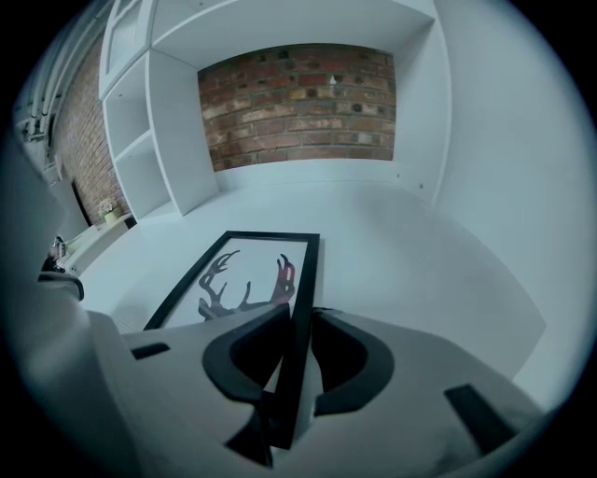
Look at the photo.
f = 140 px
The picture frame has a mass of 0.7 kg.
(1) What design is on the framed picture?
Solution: It shows a dark antler design on a white background.
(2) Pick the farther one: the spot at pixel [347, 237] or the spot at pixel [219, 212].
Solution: The spot at pixel [219, 212].
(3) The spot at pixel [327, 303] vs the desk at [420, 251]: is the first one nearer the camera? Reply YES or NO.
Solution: YES.
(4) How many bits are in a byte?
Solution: Eight bits
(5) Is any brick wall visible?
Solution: Yes, it is.
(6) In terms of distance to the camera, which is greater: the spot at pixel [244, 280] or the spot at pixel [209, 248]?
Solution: The spot at pixel [209, 248].
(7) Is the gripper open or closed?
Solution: Partly open, around the frame's edge
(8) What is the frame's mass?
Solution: 0.7 kg
